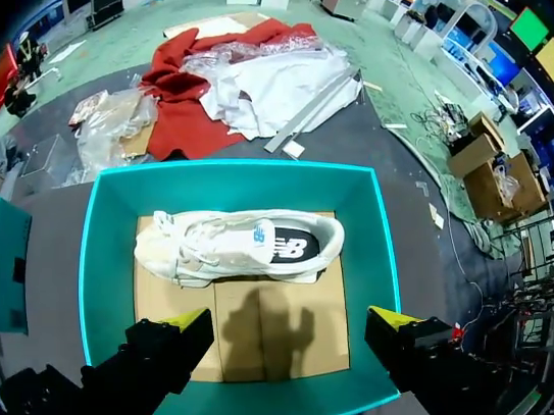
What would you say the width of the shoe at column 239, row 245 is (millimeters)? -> Approximately 76mm.
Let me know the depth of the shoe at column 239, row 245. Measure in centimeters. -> Approximately 23.5cm.
